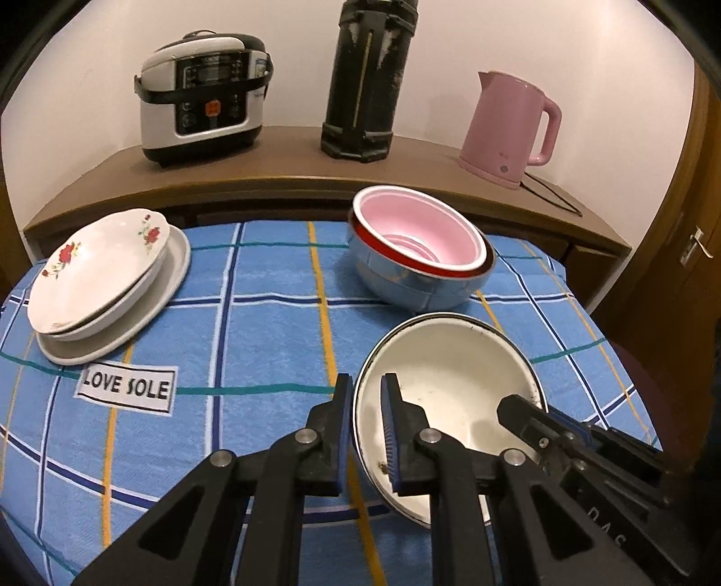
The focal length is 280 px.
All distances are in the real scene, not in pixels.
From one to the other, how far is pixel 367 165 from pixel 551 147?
1.364ft

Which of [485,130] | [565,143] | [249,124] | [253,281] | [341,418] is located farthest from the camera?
[565,143]

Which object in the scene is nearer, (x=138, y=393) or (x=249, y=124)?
(x=138, y=393)

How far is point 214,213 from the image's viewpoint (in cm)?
29.4

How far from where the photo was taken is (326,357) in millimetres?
187

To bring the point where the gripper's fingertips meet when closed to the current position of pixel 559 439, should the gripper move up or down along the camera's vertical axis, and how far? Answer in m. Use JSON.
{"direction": "down", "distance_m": 0.022}

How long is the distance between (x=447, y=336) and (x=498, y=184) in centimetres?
44.4

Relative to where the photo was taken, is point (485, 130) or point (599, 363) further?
point (485, 130)

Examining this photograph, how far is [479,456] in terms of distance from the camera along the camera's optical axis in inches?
2.81

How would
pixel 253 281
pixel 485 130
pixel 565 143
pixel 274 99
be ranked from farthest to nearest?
pixel 565 143 > pixel 274 99 > pixel 485 130 > pixel 253 281

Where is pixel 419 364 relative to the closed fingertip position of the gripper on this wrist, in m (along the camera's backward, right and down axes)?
(-0.020, 0.032, -0.005)

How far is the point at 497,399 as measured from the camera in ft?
0.466

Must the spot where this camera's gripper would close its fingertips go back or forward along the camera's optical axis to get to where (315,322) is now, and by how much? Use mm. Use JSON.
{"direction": "forward", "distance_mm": 75}

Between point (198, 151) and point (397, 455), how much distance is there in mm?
415

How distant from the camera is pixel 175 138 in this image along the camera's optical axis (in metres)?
0.252

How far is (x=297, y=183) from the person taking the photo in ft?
0.961

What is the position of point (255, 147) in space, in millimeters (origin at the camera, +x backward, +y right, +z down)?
(-371, -174, -265)

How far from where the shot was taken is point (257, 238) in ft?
0.869

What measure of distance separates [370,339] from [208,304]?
0.131 m

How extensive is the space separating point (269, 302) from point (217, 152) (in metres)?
0.284

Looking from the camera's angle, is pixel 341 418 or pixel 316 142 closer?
pixel 341 418

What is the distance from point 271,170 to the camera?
11.71 inches

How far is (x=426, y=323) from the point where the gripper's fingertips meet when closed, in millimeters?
45

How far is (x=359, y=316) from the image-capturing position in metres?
0.218

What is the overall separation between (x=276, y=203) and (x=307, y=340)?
0.203 metres

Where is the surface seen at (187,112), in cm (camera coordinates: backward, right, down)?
(-23.6, -22.8, -25.7)

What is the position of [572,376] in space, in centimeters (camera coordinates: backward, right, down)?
(-20.9, 20.6, 6.4)
